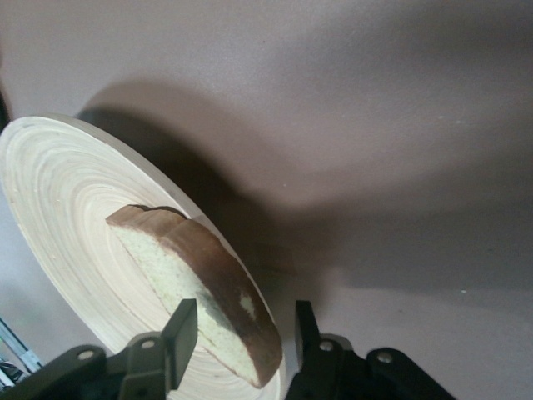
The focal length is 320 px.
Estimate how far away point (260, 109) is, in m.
0.165
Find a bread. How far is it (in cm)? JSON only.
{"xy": [184, 262], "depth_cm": 14.7}
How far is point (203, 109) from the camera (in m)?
0.185
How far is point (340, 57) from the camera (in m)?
0.133
